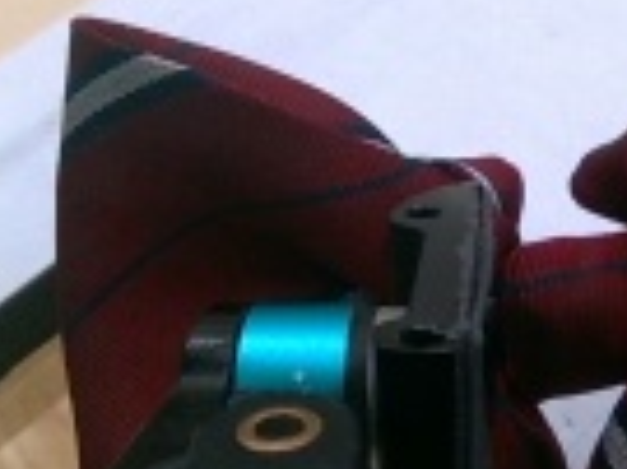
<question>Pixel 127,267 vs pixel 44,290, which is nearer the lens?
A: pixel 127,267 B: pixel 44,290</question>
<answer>A: pixel 127,267</answer>
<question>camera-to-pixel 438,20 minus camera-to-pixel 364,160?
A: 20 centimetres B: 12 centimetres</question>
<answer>A: 20 centimetres</answer>
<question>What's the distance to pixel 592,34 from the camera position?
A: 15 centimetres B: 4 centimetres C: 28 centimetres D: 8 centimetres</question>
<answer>C: 28 centimetres</answer>
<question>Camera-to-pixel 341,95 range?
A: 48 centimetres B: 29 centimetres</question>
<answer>B: 29 centimetres</answer>
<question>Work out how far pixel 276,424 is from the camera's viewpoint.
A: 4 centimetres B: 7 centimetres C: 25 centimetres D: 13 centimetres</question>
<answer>B: 7 centimetres</answer>
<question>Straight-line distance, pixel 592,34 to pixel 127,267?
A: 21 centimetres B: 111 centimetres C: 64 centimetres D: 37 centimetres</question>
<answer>A: 21 centimetres</answer>
